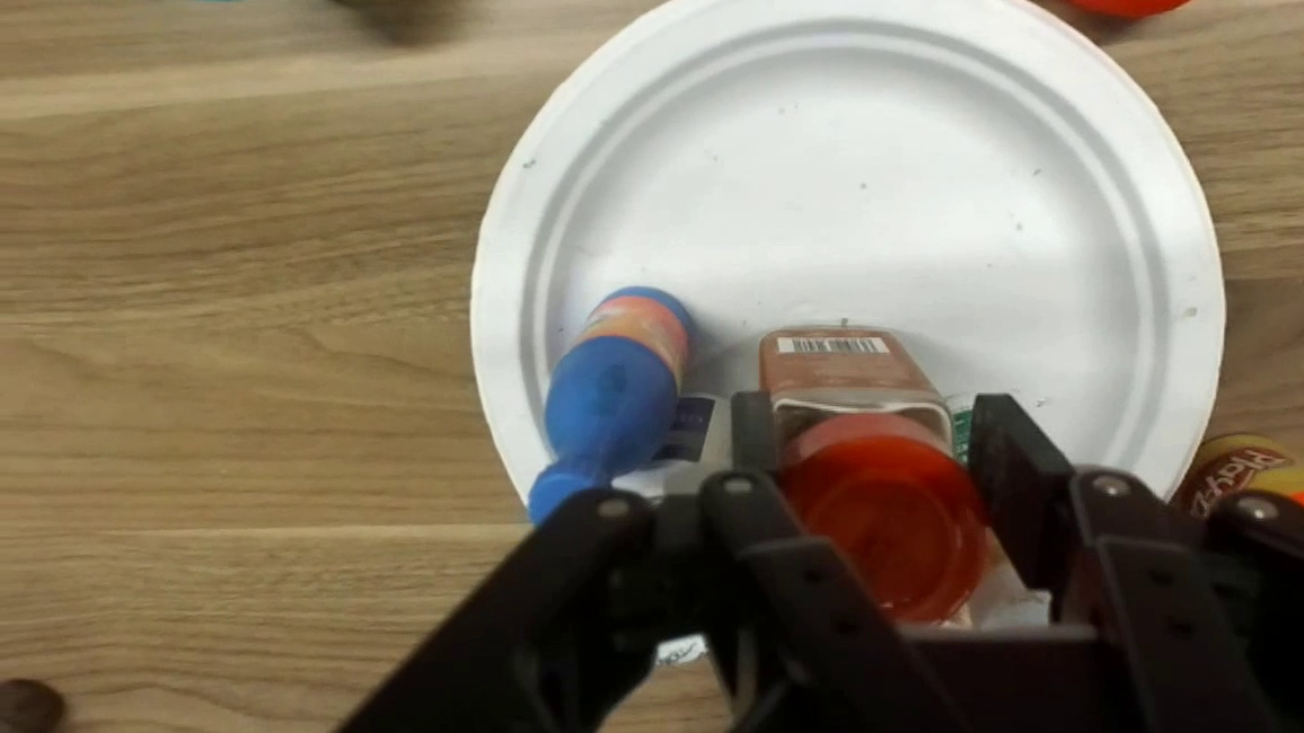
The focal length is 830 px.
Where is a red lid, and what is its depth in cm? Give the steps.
Position in the image: (880, 492)
Edge pixels: (819, 424), (973, 589)
Apparent size = √((973 - 819)² + (589 - 424)²) = 226 px
Actual size ≈ 4.2 cm
Depth = focal length × actual size / apparent size = 830 × 4.2 / 226 = 15.4 cm
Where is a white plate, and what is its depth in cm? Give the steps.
Position in the image: (844, 144)
Edge pixels: (482, 226), (1210, 225)
Apparent size = √((1210 - 482)² + (226 - 225)²) = 728 px
Actual size ≈ 20.2 cm
Depth = focal length × actual size / apparent size = 830 × 20.2 / 728 = 23.0 cm
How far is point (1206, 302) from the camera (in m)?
0.23
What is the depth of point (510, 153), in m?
0.26
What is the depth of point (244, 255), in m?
0.28
